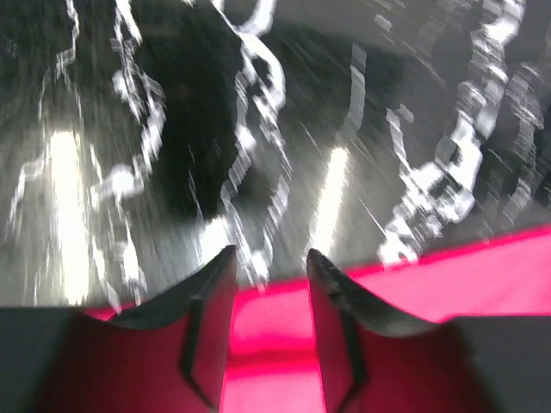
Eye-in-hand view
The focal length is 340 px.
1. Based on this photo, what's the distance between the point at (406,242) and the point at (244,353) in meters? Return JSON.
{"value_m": 0.123}
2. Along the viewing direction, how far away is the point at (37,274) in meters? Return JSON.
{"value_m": 0.146}
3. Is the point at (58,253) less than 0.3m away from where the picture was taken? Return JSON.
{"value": true}
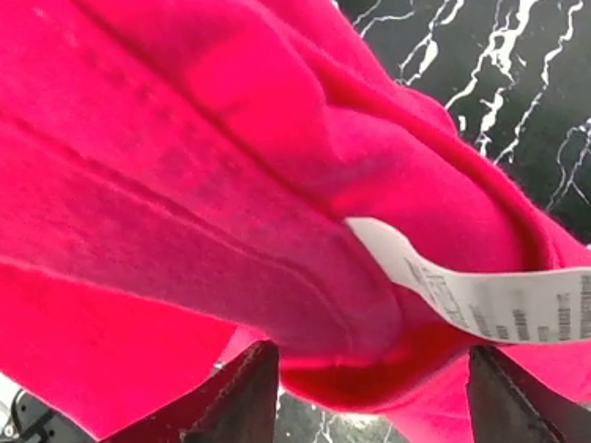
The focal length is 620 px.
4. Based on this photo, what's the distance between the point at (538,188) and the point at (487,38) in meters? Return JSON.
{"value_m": 0.127}
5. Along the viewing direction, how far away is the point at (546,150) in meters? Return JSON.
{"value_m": 0.433}
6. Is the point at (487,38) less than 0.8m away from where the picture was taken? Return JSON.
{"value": true}
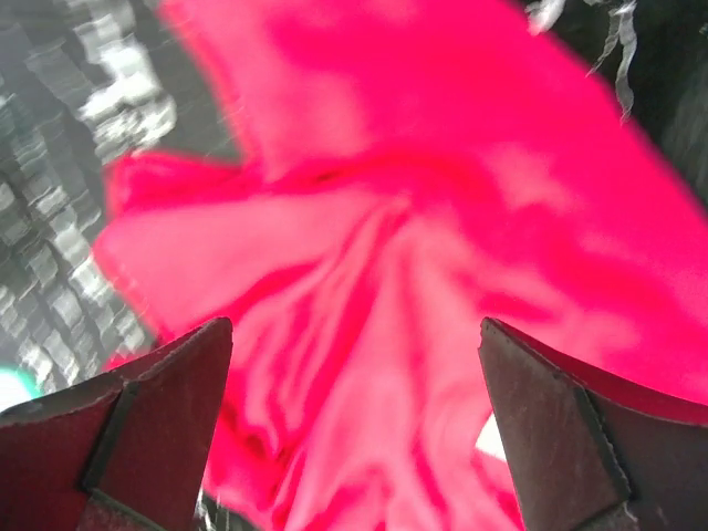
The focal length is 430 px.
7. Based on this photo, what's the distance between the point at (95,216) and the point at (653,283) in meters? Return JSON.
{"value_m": 0.341}
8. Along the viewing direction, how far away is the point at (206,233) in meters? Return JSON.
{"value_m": 0.271}
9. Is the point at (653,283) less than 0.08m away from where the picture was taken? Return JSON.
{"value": false}
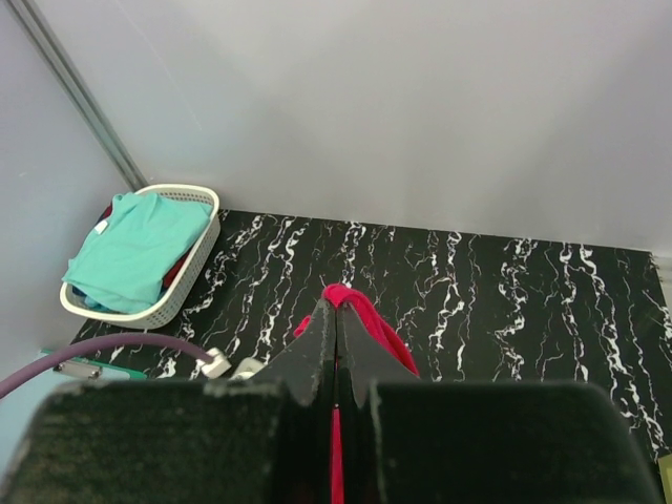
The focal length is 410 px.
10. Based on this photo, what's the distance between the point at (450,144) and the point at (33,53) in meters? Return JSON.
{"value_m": 0.755}
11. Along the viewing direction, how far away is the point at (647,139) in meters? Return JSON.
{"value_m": 0.628}
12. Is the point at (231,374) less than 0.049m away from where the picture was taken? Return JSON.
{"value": false}
